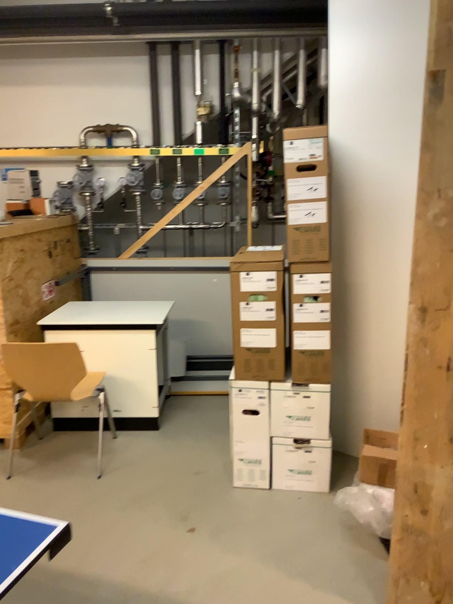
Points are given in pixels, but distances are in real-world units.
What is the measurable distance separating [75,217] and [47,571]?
126 inches

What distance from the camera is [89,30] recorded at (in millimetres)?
3932

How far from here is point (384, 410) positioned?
9.05 feet

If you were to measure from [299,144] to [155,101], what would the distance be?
2808 millimetres

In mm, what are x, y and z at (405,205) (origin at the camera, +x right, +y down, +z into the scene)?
(859, -429, 2387)

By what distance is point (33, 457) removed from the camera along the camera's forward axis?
3014 millimetres

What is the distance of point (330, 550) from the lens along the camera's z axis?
7.31ft

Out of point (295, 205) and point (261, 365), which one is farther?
point (261, 365)

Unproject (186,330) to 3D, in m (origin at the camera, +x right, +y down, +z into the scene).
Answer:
(-0.34, 0.31, 4.41)

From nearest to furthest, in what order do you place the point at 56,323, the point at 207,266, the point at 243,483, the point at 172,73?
the point at 243,483 → the point at 56,323 → the point at 207,266 → the point at 172,73

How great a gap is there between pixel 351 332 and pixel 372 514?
0.93m

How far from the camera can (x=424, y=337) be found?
1.67m

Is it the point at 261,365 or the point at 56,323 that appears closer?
the point at 261,365

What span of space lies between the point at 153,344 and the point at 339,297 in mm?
1325

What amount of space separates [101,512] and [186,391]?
1.55m

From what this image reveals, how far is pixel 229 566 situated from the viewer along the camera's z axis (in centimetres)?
214

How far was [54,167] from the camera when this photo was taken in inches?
182

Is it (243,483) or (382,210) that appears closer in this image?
(382,210)

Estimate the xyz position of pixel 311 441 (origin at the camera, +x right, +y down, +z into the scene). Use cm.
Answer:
(44, 75, 259)

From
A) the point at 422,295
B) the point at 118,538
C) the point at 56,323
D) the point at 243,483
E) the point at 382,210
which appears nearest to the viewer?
the point at 422,295

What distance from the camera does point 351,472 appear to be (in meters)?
2.83

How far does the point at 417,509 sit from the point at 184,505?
123cm

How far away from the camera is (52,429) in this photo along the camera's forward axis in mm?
3348
